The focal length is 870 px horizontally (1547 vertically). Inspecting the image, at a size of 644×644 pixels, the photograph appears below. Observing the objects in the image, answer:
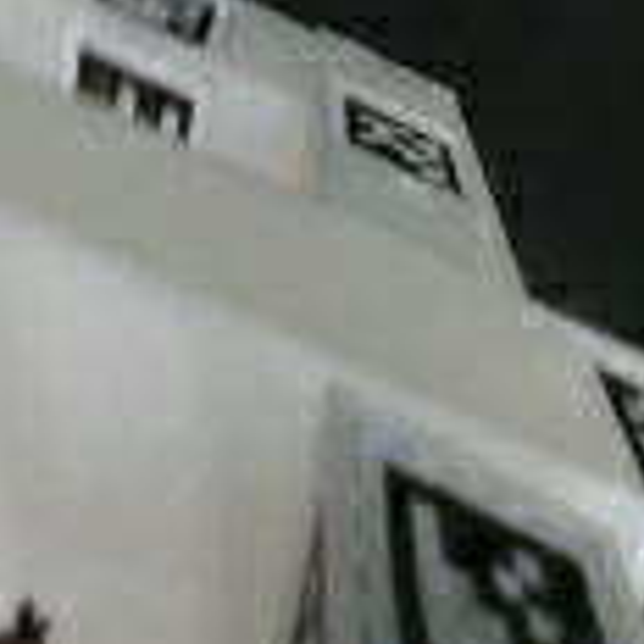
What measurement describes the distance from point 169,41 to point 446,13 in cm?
5.9

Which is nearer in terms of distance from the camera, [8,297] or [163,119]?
[8,297]

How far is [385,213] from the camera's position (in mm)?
116

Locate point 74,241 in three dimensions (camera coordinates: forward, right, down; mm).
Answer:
(87, -24, -4)

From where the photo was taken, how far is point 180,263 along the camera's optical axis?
0.09 meters

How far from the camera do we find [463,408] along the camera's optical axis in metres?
0.09

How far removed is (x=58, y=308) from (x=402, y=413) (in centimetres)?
3.4

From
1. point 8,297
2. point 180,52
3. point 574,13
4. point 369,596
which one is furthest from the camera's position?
point 574,13

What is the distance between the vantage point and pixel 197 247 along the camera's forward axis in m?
0.09

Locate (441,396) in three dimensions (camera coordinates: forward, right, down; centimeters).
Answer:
(9.0, 1.2, 0.4)

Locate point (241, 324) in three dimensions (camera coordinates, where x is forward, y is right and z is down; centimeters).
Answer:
(8.7, -0.8, 0.0)

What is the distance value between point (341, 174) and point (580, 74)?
80mm

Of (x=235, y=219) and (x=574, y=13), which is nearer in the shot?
(x=235, y=219)

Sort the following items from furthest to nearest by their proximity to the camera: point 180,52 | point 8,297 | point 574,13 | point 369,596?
point 574,13
point 180,52
point 8,297
point 369,596

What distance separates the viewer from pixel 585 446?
3.71 inches

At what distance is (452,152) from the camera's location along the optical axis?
0.461ft

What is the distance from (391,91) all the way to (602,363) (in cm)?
6.5

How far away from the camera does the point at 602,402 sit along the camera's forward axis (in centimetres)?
9.9

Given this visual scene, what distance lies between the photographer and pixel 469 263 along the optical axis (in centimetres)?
11.4

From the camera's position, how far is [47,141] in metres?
0.10

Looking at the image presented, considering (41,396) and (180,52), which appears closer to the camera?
(41,396)

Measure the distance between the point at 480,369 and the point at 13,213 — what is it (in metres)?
0.05
